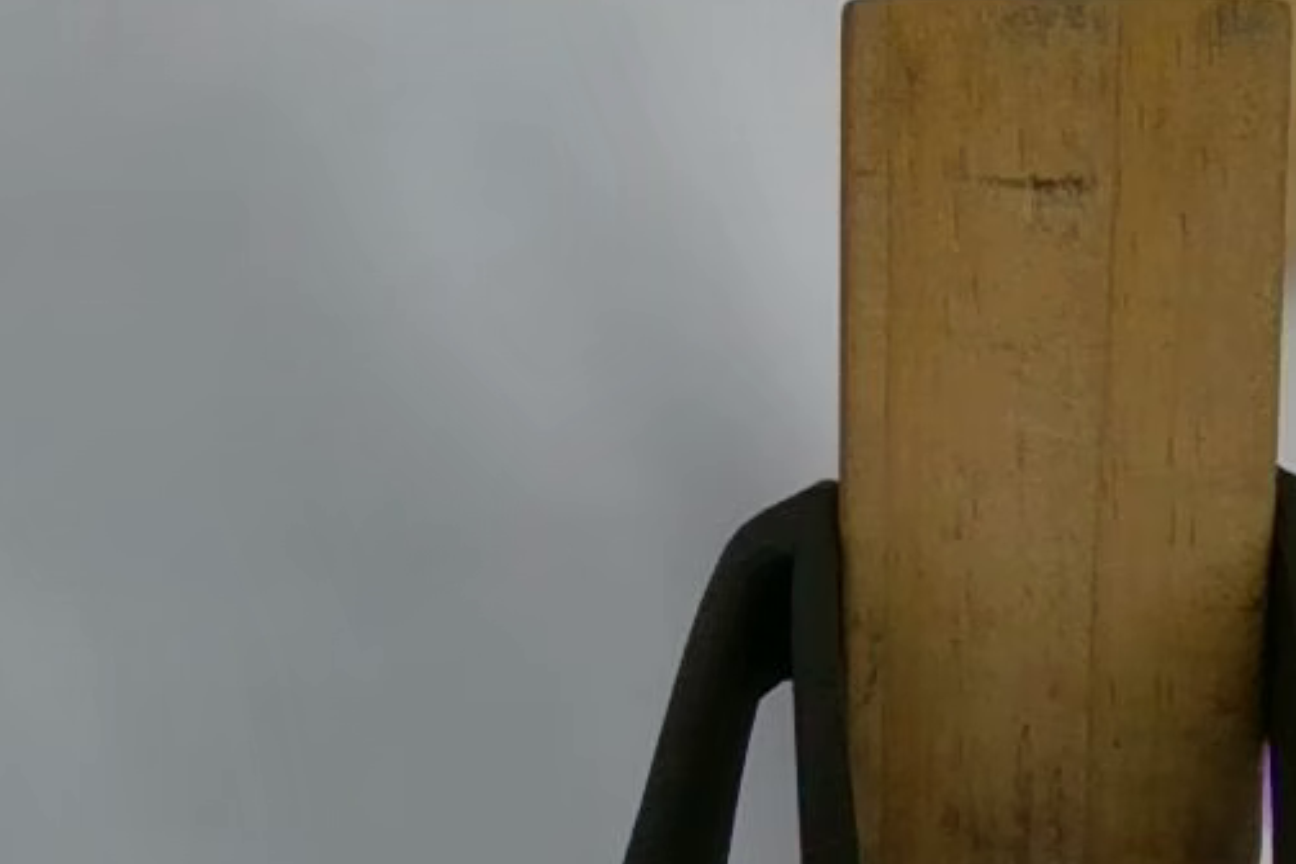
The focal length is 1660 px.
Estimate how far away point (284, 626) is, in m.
0.250
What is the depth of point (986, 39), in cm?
11.5
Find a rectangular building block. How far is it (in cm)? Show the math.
Pixel: (1063, 423)
Edges: (842, 440), (1276, 443)
Apparent span = √((1276 - 842)² + (443 - 440)²) = 434 px
Real span ≈ 3.1 cm
Depth = focal length · real span / apparent span = 1660 · 3.1 / 434 = 11.9 cm
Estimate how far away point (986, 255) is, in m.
0.118
